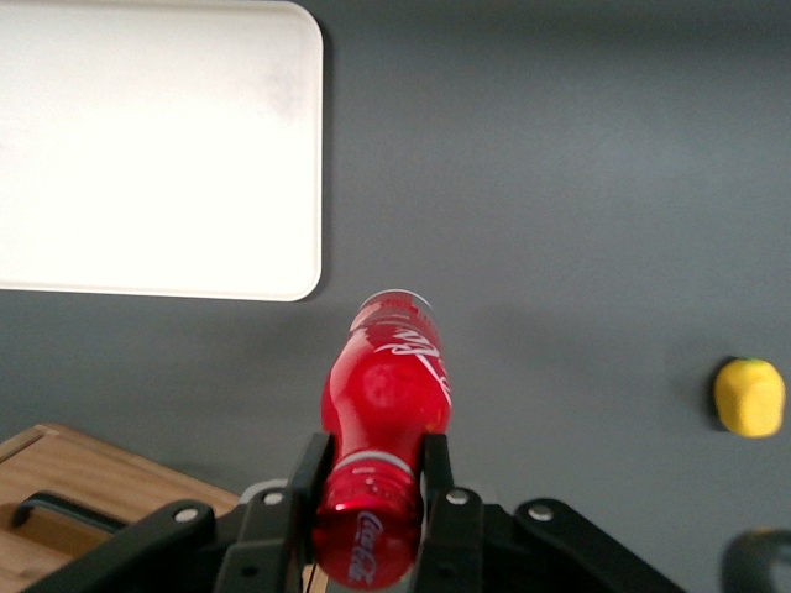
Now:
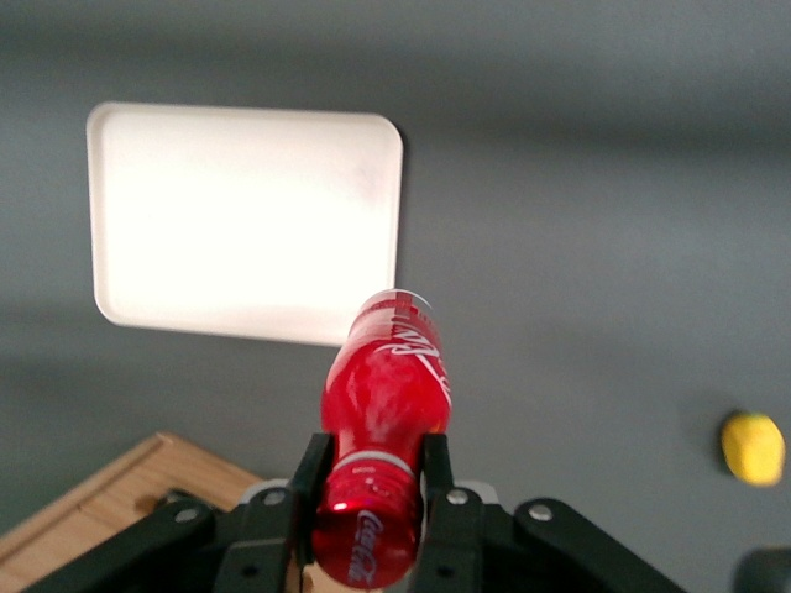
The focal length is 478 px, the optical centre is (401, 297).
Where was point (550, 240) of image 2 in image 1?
[512, 159]
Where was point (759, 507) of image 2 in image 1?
[755, 465]
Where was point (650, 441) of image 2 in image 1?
[635, 398]
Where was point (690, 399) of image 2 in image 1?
[679, 346]
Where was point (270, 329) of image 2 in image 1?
[171, 286]
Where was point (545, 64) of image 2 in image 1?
out of view
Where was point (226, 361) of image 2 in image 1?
[119, 329]
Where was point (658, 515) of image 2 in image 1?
[645, 483]
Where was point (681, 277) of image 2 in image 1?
[667, 200]
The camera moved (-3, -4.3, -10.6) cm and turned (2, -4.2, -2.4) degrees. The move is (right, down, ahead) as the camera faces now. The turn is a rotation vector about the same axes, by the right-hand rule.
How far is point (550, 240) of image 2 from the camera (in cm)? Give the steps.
Same point in image 1: (512, 159)
Lens distortion: small
Corrected for the turn = (512, 159) rotated by (-2, 4.2, 2.4) degrees = (554, 180)
Parallax in y = 180 - 240 = -60 px
Pixels from centre = 180 - 297 = -117 px
Depth = (focal length * move down - pixels from centre * move ahead) / parallax = (478 * (-4.3) - (-117) * (-10.6)) / (-60) = (-2055.4 - 1240.2) / (-60) = -3295.6 / (-60) = 54.9 cm
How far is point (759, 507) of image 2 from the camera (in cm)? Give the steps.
Same point in image 1: (755, 465)
Lens distortion: small
Corrected for the turn = (755, 465) rotated by (-2, 4.2, 2.4) degrees = (810, 511)
Parallax in x = 810 - 759 = 51 px
Pixels from centre = 810 - 401 = 409 px
Depth = (focal length * move right - pixels from centre * move ahead) / parallax = (478 * (-3) - 409 * (-10.6)) / 51 = (-1434 - (-4335.4)) / 51 = 2901.4 / 51 = 56.9 cm
